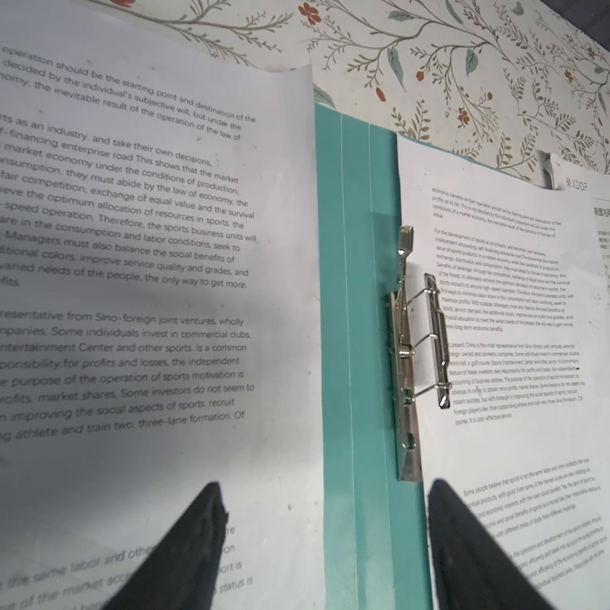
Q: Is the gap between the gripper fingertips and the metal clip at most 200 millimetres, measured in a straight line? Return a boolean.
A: True
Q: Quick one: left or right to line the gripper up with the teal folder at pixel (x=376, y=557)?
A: right
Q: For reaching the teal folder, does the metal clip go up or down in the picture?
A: down
